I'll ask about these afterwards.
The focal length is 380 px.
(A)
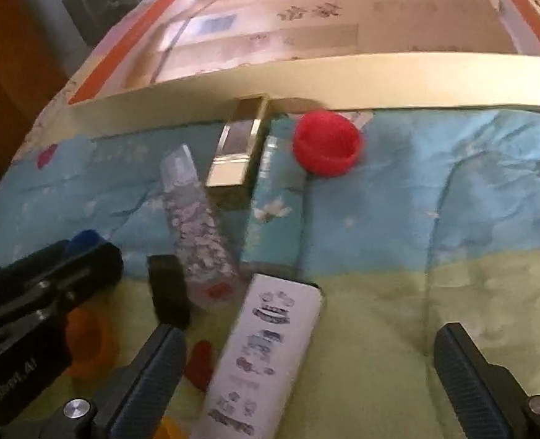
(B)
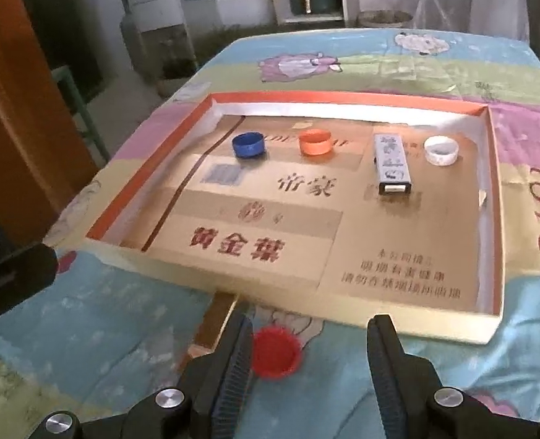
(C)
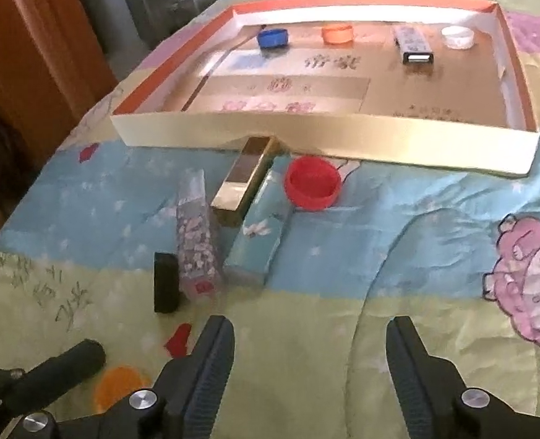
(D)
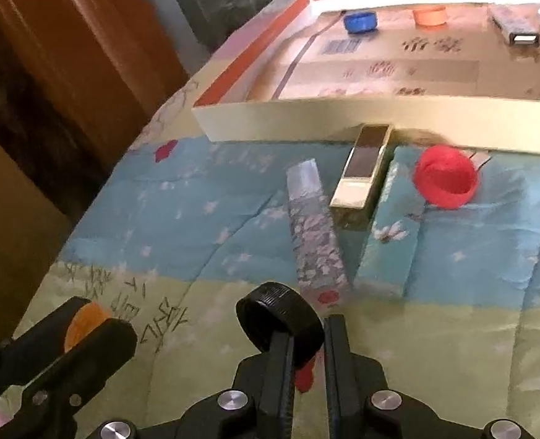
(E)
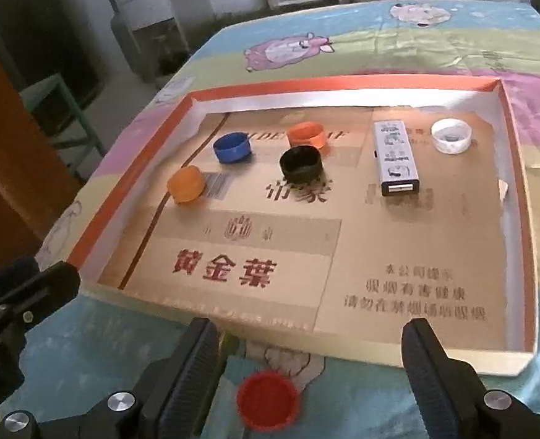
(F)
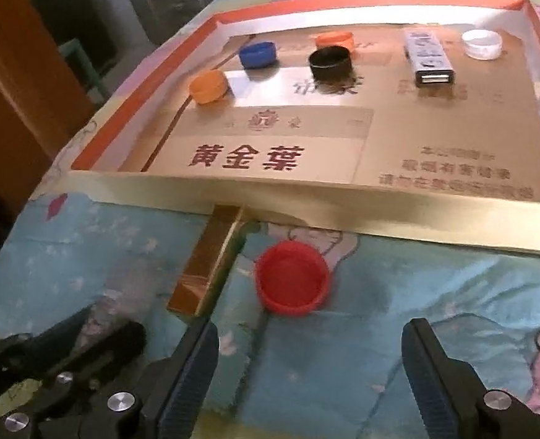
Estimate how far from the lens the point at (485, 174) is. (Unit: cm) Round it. 17 cm
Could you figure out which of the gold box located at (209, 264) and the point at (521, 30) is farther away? the point at (521, 30)
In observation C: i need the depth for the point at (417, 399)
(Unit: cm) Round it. 8 cm
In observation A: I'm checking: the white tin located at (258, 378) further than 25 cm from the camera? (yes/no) no
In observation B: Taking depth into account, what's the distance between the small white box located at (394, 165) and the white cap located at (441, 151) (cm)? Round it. 5 cm
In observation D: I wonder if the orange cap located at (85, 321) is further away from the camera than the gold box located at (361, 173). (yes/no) no
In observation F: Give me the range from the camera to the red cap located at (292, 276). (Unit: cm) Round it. 16 cm
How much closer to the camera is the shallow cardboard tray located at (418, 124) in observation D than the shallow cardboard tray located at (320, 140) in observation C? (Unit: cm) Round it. 4 cm
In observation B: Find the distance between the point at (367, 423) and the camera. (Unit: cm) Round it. 18 cm
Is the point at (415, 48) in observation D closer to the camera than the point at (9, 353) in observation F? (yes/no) no
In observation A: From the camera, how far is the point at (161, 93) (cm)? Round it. 20 cm
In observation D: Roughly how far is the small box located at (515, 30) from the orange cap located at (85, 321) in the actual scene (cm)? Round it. 32 cm
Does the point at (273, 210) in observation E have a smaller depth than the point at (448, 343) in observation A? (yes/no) no
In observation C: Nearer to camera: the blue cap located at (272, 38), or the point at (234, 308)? the point at (234, 308)
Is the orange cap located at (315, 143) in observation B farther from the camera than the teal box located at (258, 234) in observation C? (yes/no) yes
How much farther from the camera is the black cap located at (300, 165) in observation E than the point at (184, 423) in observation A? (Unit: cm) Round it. 16 cm
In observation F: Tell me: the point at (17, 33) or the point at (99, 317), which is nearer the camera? the point at (99, 317)
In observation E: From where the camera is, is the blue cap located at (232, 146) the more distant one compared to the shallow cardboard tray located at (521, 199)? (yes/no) yes
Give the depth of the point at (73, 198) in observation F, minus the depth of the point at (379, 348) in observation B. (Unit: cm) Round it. 18 cm
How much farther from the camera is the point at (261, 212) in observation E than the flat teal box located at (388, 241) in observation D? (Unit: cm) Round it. 11 cm
